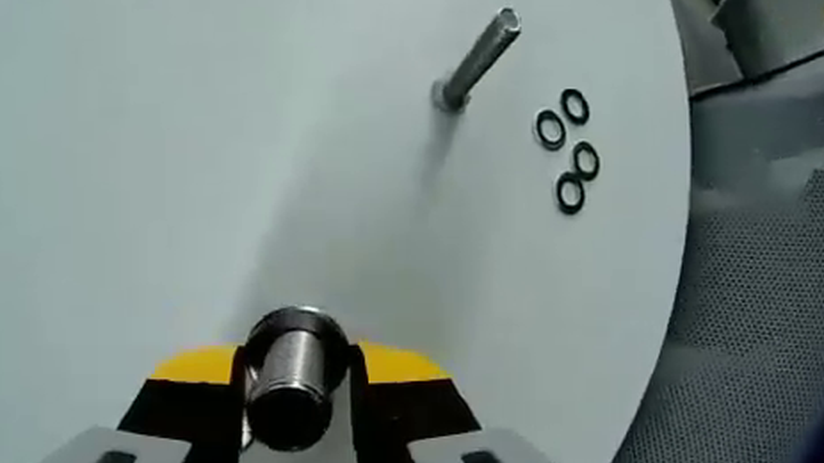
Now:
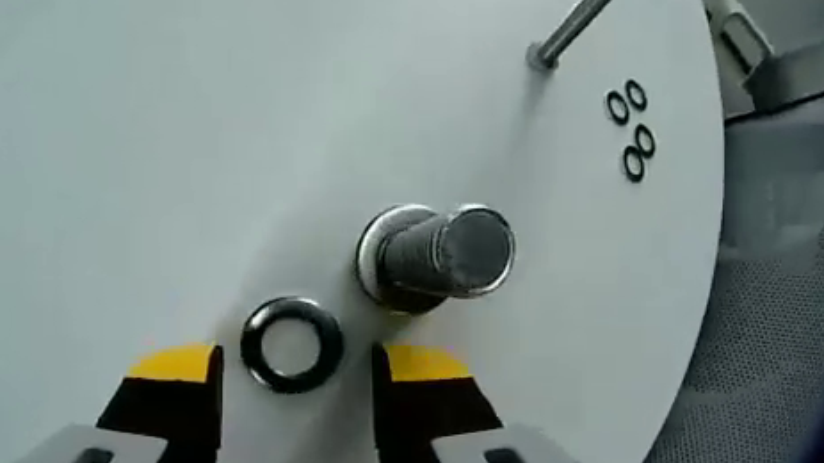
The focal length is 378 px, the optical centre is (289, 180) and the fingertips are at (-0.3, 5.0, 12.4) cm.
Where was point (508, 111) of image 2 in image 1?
[416, 163]
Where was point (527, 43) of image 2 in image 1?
[432, 81]
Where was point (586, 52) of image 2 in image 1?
[509, 72]
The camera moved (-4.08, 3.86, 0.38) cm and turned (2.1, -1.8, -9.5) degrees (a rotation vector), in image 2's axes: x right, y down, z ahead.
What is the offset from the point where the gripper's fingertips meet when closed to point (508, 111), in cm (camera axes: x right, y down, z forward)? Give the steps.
Same point in image 1: (416, 163)
Lens distortion: too large to triangulate
Depth by eye ≈ 14.3 cm
Right of the camera ≈ 9.5 cm
Down from the camera ≈ -3.0 cm
Offset = (right, down, depth) - fingertips = (9.5, -3.0, 14.3) - (-0.3, 5.0, 12.4) = (9.8, -8.0, 1.9) cm
If I closed now, would that point be between the fingertips? no
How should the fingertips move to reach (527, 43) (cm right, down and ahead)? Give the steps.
Same point in image 1: (432, 81)
Lens distortion: too large to triangulate
Depth by eye ≈ 15.1 cm
Right of the camera ≈ 11.8 cm
Down from the camera ≈ -6.8 cm
Offset = (right, down, depth) - fingertips = (11.8, -6.8, 15.1) - (-0.3, 5.0, 12.4) = (12.1, -11.8, 2.7) cm
If I closed now, would that point be between the fingertips? no
